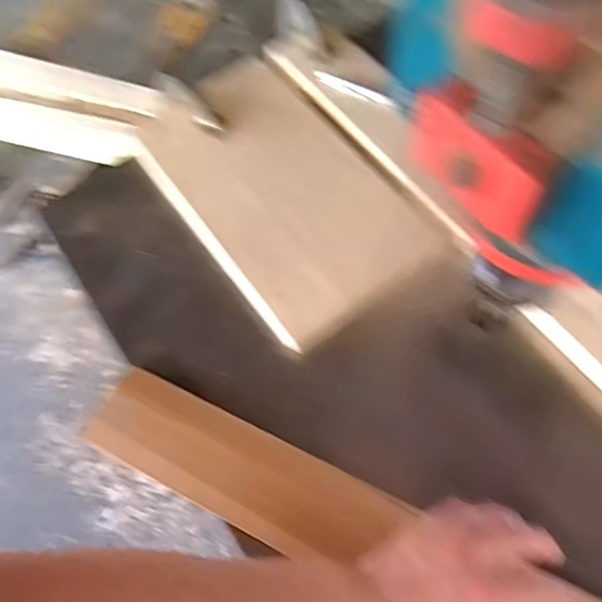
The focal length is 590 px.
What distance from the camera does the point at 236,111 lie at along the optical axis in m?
0.671

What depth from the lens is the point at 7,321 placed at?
1736 mm

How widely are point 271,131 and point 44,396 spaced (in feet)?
3.968

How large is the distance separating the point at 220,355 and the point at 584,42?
1.448 feet

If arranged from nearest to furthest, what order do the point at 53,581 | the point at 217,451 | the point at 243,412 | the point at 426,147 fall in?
the point at 426,147, the point at 53,581, the point at 217,451, the point at 243,412

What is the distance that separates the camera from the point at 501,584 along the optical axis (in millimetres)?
395

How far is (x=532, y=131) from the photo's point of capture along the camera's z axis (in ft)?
0.805

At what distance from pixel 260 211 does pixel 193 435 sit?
25.9 cm

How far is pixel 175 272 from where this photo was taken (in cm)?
60.5

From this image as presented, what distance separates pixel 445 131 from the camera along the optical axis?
273mm

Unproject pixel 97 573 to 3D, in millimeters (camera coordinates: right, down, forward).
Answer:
(-116, 156, 336)

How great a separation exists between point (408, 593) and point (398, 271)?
0.293m

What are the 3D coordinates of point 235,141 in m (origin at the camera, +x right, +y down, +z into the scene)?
(-0.073, -0.179, 0.658)

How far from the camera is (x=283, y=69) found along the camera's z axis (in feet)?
2.247

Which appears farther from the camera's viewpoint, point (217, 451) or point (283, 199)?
point (283, 199)

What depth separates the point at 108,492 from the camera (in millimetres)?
1412

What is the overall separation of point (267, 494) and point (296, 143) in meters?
0.384

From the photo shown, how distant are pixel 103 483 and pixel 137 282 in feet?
3.307

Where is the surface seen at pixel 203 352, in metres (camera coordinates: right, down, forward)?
(-0.097, 0.050, 0.581)

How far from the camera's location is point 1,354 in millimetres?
1614

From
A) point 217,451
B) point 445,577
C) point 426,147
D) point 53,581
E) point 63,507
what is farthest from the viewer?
point 63,507

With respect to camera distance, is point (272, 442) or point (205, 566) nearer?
point (205, 566)

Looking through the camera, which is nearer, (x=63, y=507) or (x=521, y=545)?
(x=521, y=545)
